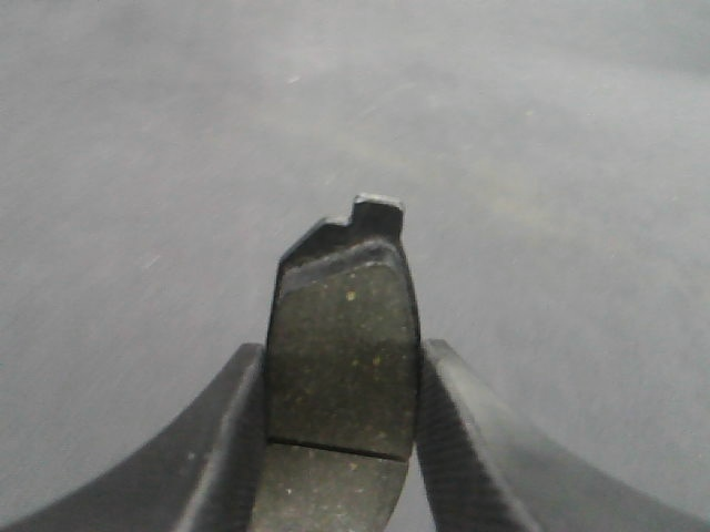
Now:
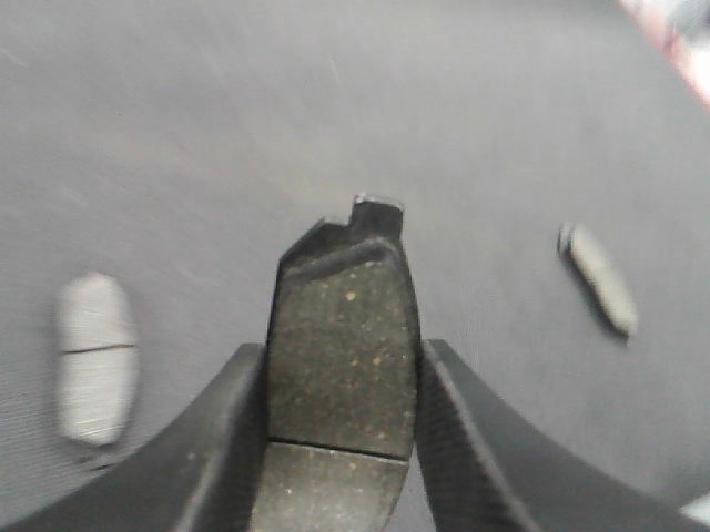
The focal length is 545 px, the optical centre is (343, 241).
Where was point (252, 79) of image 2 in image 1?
[459, 113]
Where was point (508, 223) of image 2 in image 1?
[688, 265]
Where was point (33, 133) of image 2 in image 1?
[299, 131]
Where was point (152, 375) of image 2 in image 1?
hidden
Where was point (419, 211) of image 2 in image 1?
[599, 237]
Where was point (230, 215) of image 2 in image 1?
[432, 210]
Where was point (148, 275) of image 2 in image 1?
hidden
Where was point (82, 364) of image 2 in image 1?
hidden
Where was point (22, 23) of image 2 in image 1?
[297, 57]
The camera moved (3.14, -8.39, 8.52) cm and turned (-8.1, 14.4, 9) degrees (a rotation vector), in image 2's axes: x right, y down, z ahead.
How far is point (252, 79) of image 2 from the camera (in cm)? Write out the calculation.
In image 1: (459, 113)
Lens distortion: small
Corrected for the turn = (459, 113) rotated by (8.1, -14.4, -9) degrees = (295, 25)
Parallax in y = 25 - 79 = -54 px
Pixels from centre = 25 - 241 = -216 px
Depth = (focal length * move down - pixels from centre * move ahead) / parallax = (545 * (-8.39) - (-216) * 8.52) / (-54) = (-4572.55 - (-1840.32)) / (-54) = -2732.23 / (-54) = 50.6 cm
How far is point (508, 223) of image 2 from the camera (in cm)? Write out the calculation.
In image 1: (688, 265)
Lens distortion: small
Corrected for the turn = (688, 265) rotated by (8.1, -14.4, -9) degrees = (516, 151)
Parallax in y = 151 - 223 = -72 px
Pixels from centre = 151 - 241 = -90 px
Depth = (focal length * move down - pixels from centre * move ahead) / parallax = (545 * (-8.39) - (-90) * 8.52) / (-72) = (-4572.55 - (-766.8)) / (-72) = -3805.75 / (-72) = 52.9 cm
